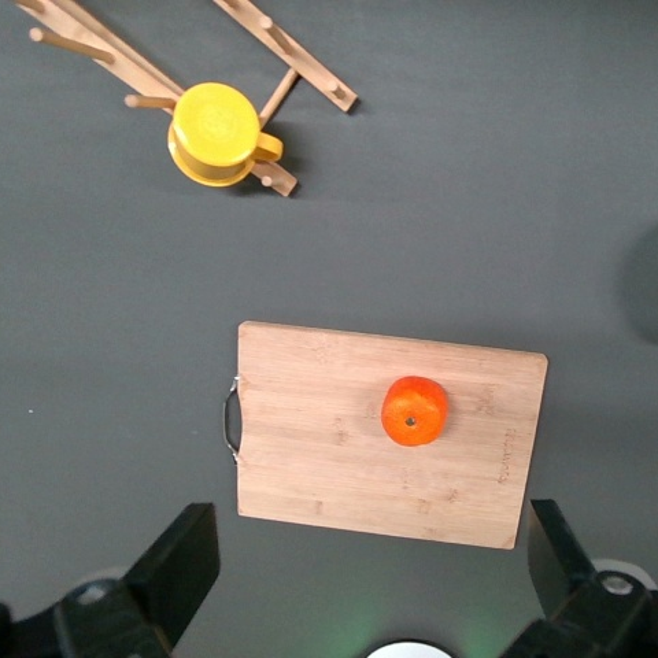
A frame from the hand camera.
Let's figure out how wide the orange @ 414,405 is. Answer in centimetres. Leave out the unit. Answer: 6.6
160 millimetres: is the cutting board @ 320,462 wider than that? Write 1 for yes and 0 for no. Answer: 1
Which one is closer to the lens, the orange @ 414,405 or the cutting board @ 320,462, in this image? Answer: orange
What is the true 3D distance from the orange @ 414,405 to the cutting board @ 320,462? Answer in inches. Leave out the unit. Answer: 6.2
